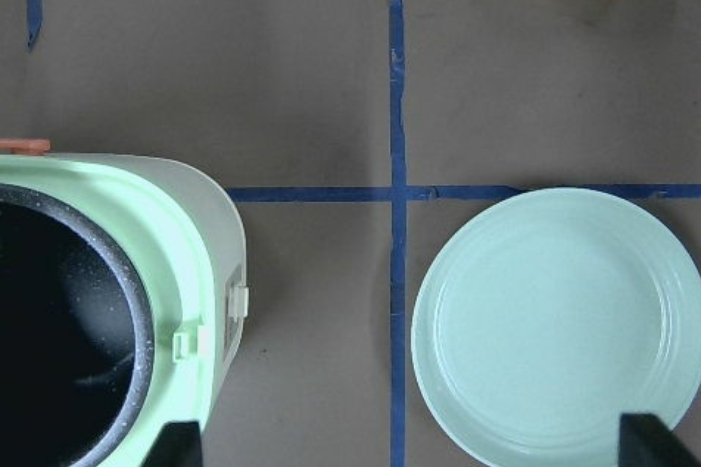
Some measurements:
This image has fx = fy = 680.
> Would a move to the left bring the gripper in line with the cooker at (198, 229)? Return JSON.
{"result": true}
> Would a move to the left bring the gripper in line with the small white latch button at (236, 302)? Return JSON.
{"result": true}
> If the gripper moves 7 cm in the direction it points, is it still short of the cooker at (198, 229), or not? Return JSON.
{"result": true}
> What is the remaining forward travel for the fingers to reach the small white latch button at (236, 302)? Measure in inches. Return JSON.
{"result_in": 8}
